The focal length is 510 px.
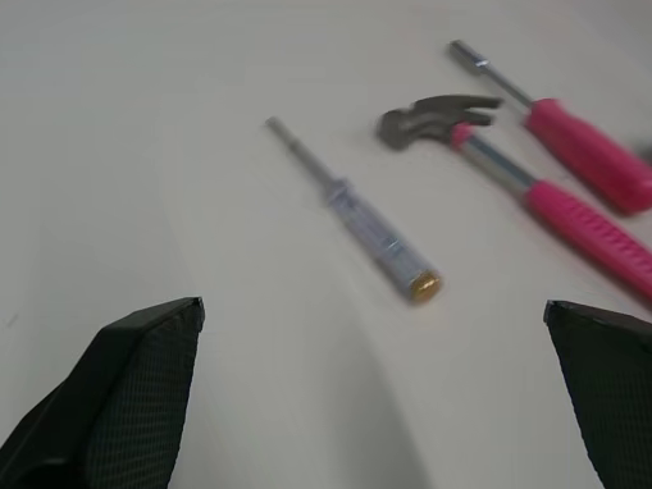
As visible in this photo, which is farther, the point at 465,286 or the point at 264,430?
the point at 465,286

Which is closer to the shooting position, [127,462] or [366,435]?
[127,462]

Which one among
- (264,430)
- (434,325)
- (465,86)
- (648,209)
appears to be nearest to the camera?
(264,430)

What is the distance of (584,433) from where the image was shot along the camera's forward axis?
0.08 metres

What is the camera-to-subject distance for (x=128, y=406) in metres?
0.07

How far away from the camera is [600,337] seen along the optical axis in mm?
82

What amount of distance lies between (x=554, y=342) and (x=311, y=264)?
0.378 feet

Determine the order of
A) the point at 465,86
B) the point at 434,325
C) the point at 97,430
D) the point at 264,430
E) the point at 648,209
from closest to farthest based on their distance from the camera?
the point at 97,430
the point at 264,430
the point at 434,325
the point at 648,209
the point at 465,86

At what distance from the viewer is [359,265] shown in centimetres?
20.3

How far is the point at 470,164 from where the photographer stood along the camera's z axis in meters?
0.26

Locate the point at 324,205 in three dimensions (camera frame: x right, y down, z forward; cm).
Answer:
(0.0, -1.7, 22.5)

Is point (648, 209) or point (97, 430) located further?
point (648, 209)

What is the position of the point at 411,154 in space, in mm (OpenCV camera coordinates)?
(44, -46, 260)

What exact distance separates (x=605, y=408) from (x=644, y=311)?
0.490 feet

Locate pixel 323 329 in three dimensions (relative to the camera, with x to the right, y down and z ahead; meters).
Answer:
(-0.001, 0.030, 0.179)

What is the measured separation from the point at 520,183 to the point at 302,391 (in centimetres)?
15.3

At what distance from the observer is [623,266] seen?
211 millimetres

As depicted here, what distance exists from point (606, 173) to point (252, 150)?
17.6cm

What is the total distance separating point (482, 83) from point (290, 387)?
0.810 ft

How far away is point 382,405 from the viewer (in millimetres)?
160

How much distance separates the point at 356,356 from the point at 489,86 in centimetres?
22.6

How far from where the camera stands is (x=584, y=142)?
0.877 feet

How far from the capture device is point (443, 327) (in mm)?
185
